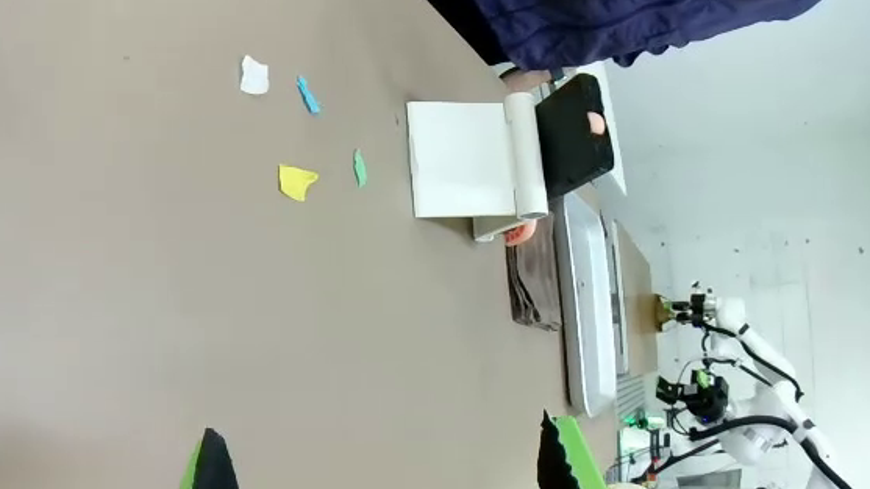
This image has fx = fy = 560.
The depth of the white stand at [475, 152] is 18 inches.
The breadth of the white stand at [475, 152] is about 4 inches.
